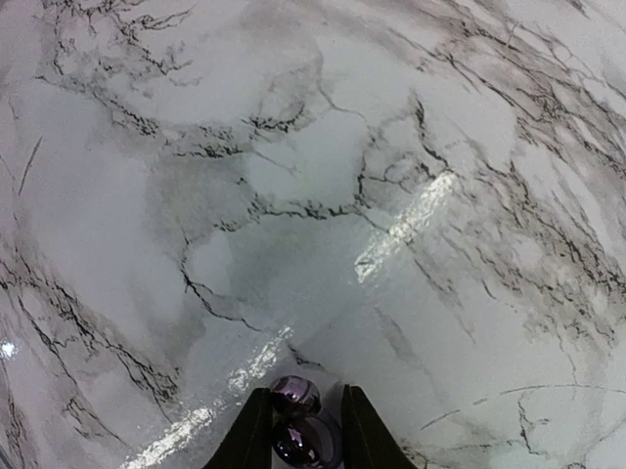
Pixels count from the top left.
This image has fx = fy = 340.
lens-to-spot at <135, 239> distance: 4.3 inches
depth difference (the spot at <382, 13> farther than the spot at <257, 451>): 1.9 inches
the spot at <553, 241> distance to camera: 3.9 inches
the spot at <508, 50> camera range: 4.3 inches
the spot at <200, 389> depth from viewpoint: 3.9 inches
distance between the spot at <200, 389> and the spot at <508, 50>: 6.9 inches
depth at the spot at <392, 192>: 4.1 inches
